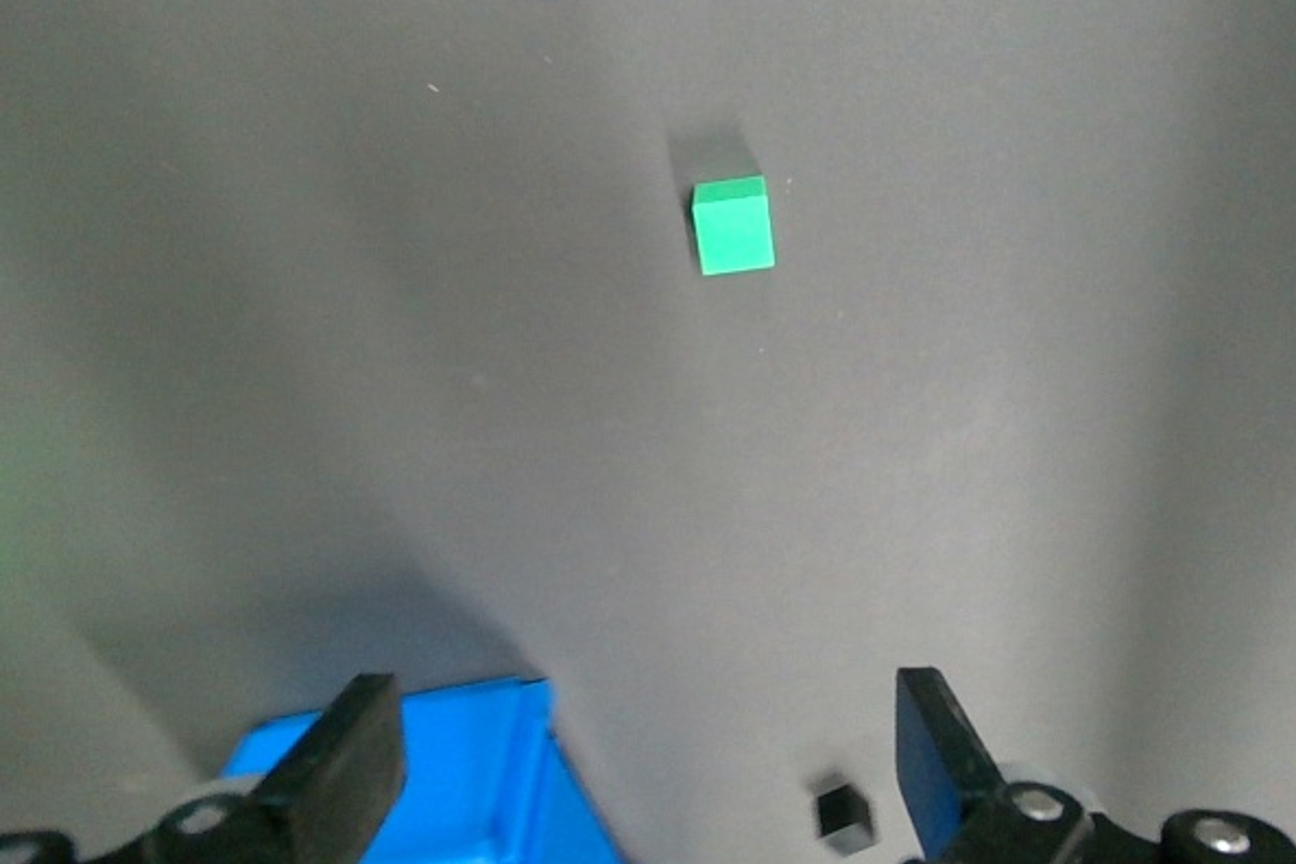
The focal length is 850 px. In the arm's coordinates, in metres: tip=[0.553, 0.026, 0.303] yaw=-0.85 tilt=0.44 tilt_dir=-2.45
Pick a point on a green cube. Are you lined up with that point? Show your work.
Green cube: at (729, 210)
Where the gripper would land: (689, 224)
Gap right in the image ≈ 0.020 m
Gap up in the image ≈ 0.017 m
Image right, in the arm's axes = (cos(yaw), sin(yaw)) = (cos(-0.85), sin(-0.85)) = (0.660, -0.751)
Image up, in the arm's axes = (-sin(yaw), cos(yaw)) = (0.751, 0.660)
Move = gap right · image right + gap up · image up = 0.020 · (0.660, -0.751) + 0.017 · (0.751, 0.660) = (0.026, -0.004) m
Target = tip + move = (0.553, 0.026) + (0.026, -0.004) = (0.579, 0.022) m
Distance to move = √(0.026² + (-0.004)²) = 0.026 m
Lined up (within 0.02 m)? 0.026 ≥ 0.02, so no
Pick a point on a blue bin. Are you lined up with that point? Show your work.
Blue bin: at (492, 834)
Where the gripper would land: (689, 224)
Gap right in the image ≈ -0.121 m
Gap up in the image ≈ -0.327 m
Image right, in the arm's axes = (cos(yaw), sin(yaw)) = (cos(-0.85), sin(-0.85)) = (0.660, -0.751)
Image up, in the arm's axes = (-sin(yaw), cos(yaw)) = (0.751, 0.660)
Move = gap right · image right + gap up · image up = -0.121 · (0.660, -0.751) + (-0.327) · (0.751, 0.660) = (-0.325, -0.125) m
Target = tip + move = (0.553, 0.026) + (-0.325, -0.125) = (0.228, -0.099) m
Distance to move = √((-0.325)² + (-0.125)²) = 0.348 m
Lined up (within 0.02 m)? 0.348 ≥ 0.02, so no
